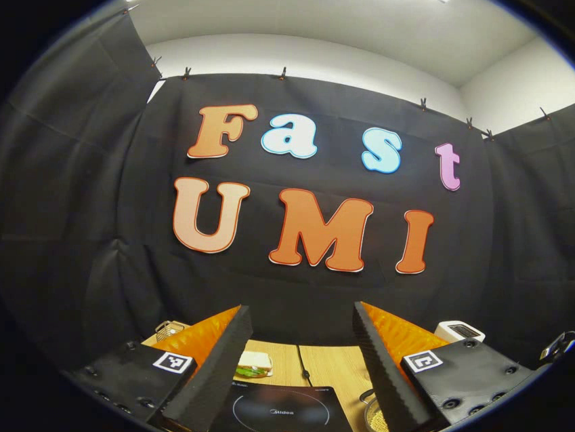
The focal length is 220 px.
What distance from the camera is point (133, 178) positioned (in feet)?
2.287

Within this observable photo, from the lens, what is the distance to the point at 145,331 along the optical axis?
2.074 feet

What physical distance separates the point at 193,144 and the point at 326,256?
726mm

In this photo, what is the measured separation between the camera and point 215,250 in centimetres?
71.4

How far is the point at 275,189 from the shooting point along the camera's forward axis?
753 millimetres

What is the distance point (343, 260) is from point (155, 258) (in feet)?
2.318

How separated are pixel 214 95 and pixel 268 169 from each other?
22.31 inches

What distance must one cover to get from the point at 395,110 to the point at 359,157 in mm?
430

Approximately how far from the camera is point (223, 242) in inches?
28.23

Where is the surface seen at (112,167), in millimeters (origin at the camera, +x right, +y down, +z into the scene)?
(-707, -209, 635)

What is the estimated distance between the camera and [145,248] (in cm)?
71.4

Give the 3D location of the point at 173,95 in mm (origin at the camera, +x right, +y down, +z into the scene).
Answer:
(-620, -722, 870)

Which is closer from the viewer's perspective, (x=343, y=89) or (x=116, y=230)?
(x=116, y=230)

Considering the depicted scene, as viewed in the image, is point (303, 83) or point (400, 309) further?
point (303, 83)

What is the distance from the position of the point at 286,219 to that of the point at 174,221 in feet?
1.366

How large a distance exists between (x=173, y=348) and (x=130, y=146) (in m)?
0.983

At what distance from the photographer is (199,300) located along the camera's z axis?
713 millimetres

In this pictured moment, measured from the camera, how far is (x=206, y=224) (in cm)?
73.0

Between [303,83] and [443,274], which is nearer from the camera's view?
[443,274]

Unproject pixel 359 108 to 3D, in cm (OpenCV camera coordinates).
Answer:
(33.7, -56.9, 86.0)

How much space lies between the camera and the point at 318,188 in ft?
2.480
